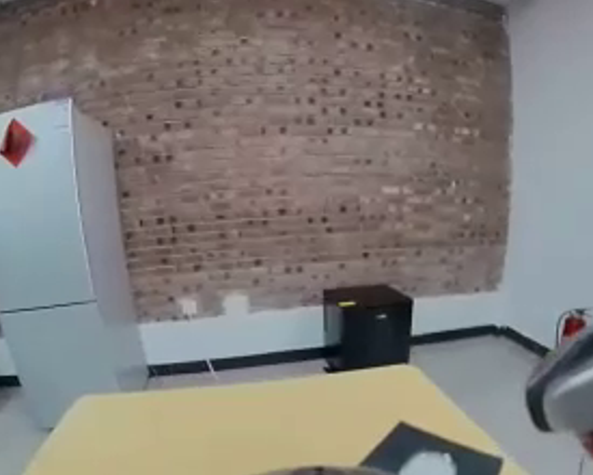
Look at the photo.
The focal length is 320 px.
How far away from the viewer does pixel (x=512, y=221) sit, in m? 2.13 m.
pixel (x=18, y=411) further than 0.58 m from cam
Reply YES or NO. YES.
When you look at this picture and think about how far things are from the camera, which would you say is nearer, pixel (x=70, y=273) or pixel (x=412, y=381)? Pixel (x=412, y=381).
